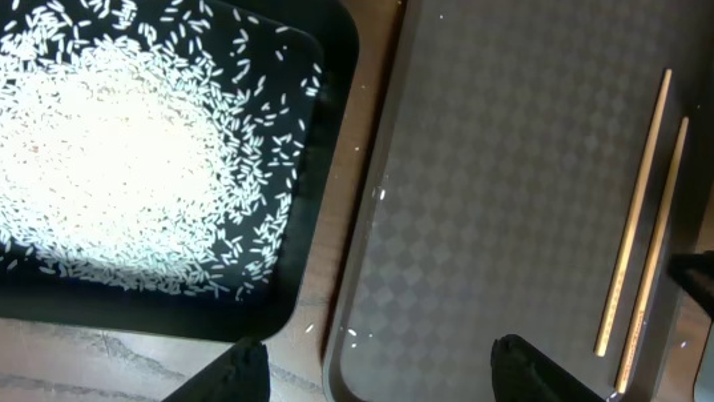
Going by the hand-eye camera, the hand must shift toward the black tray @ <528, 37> up.
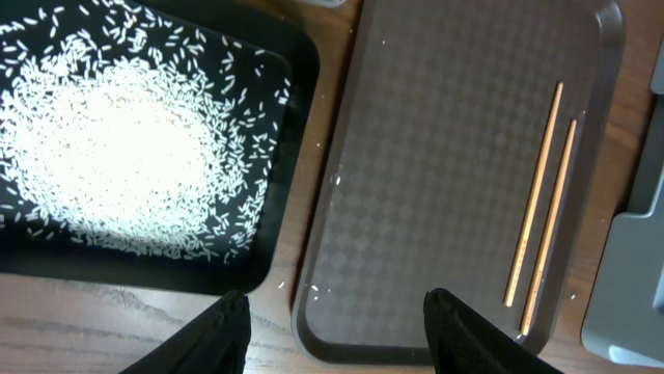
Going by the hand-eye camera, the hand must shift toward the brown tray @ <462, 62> up.
